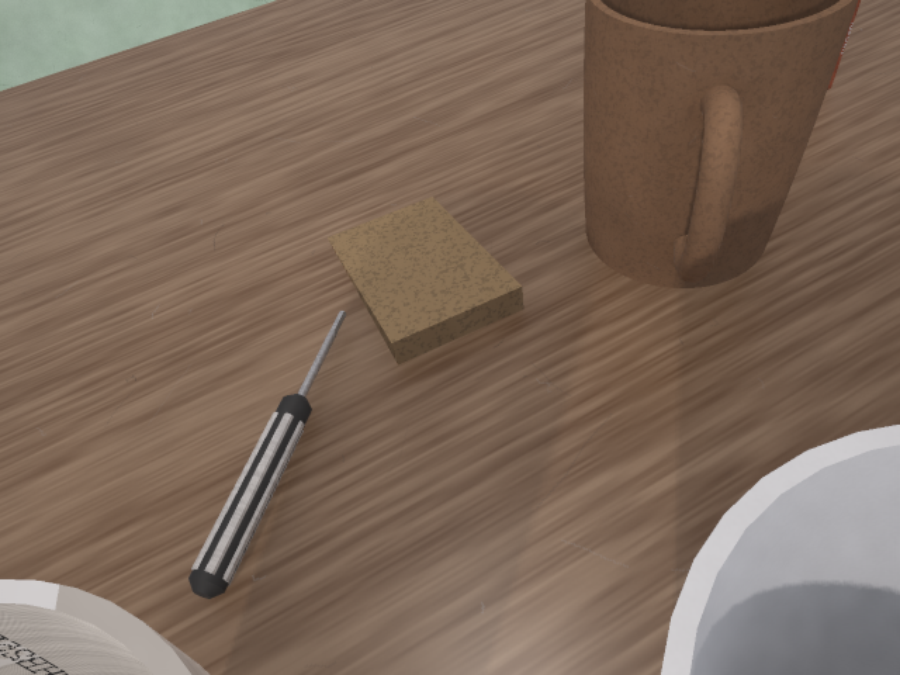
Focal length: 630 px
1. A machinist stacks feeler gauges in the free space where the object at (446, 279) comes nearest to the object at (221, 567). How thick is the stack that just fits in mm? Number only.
9
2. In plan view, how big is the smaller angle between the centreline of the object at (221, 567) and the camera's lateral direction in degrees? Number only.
75
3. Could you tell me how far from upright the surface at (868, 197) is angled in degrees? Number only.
90
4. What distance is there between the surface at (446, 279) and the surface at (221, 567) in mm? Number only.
128
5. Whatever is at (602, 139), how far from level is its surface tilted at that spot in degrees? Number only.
88
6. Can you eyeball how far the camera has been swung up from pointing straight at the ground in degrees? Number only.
42
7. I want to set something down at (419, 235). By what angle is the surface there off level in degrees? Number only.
8
